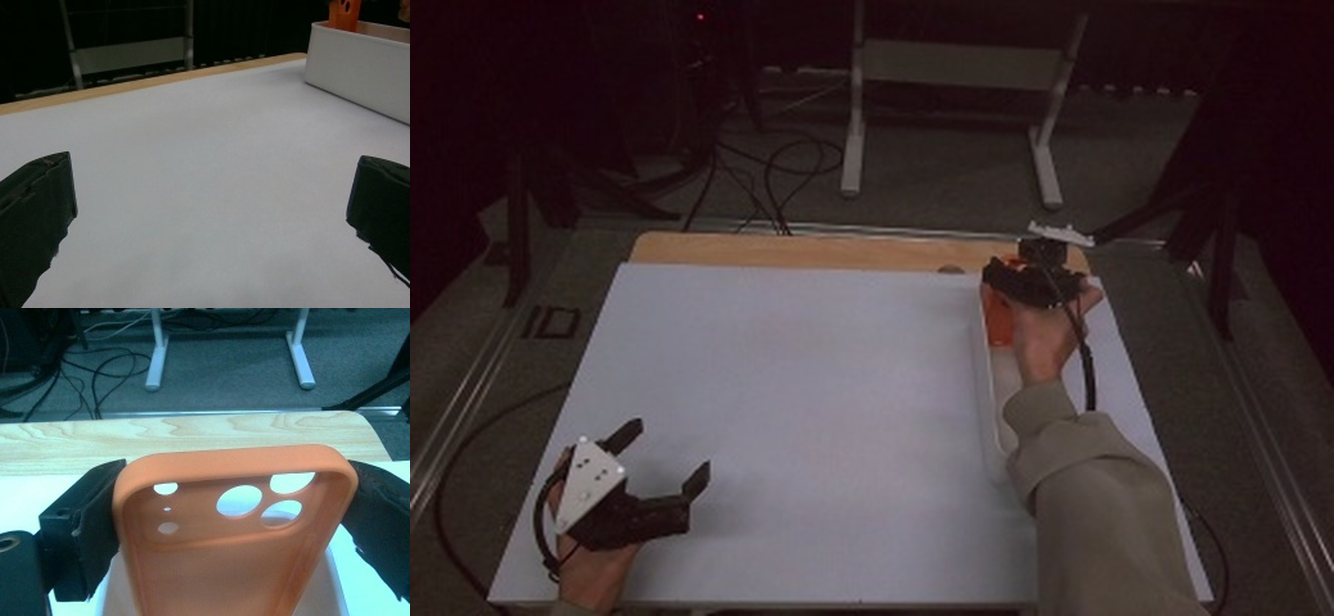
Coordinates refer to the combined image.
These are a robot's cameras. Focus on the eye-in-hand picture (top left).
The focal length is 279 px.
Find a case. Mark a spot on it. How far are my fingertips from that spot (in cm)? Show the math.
Where the fingertips would meet: pixel (209, 172), depth ≈ 11.4 cm
Case: pixel (341, 13), depth ≈ 41.4 cm
Ahead = object depth - fingertip depth = 41.4 - 11.4 = 30.0 cm
Right of the fingertips ≈ 22.4 cm
Down from the fingertips ≈ -21.9 cm
Total distance = √(ahead² + right² + down²) = √(30.0² + 22.4² + (-21.9)²) = 43.4 cm
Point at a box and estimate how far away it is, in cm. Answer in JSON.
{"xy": [376, 71], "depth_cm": 37.3}
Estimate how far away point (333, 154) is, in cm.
30.6
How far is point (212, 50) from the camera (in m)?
2.507
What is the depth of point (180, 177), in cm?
27.2
